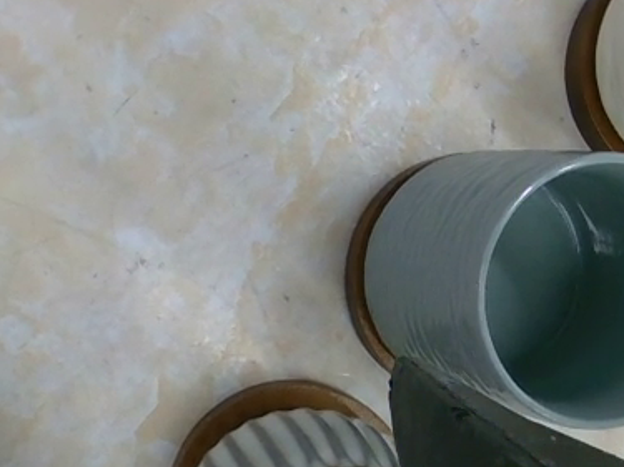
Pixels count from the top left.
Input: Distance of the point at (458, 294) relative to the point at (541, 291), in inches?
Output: 4.2 inches.
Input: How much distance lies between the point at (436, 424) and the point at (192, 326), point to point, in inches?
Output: 7.6 inches.
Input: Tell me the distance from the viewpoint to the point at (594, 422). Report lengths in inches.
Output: 9.9 inches.
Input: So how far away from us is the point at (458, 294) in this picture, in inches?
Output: 9.7 inches.
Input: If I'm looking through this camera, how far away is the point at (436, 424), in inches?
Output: 5.0 inches.
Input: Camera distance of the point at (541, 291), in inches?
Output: 13.3 inches.
